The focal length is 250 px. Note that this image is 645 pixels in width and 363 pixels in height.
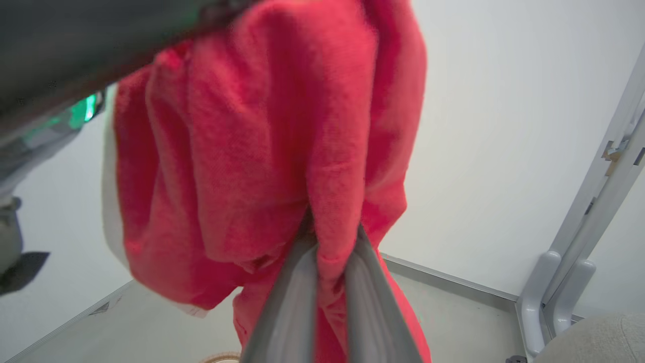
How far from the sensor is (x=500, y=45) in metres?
0.44

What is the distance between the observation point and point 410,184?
2.020 ft

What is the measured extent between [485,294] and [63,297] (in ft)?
3.35

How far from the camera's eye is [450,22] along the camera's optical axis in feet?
1.51

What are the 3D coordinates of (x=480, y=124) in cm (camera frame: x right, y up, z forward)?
(32.5, 11.6, 50.2)

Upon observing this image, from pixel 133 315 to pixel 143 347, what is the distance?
0.11m

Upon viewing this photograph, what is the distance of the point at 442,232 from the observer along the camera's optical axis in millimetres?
623

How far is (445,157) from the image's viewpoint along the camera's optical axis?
555 millimetres

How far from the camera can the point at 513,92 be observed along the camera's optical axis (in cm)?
45.8

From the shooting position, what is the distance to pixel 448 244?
62.6 centimetres

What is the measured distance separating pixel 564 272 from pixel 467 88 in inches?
18.04

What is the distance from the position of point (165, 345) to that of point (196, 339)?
69mm

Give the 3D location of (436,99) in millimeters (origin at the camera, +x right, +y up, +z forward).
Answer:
(242, 173, 521)

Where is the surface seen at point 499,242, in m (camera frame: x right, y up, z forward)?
(0.413, -0.145, 0.568)

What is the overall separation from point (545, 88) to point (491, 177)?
191 millimetres

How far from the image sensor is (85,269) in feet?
1.68

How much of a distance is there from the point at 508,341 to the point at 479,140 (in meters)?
0.48

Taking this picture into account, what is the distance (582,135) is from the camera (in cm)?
43.3

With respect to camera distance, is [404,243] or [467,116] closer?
[467,116]

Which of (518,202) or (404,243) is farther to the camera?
(404,243)

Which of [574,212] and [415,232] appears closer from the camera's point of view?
[574,212]
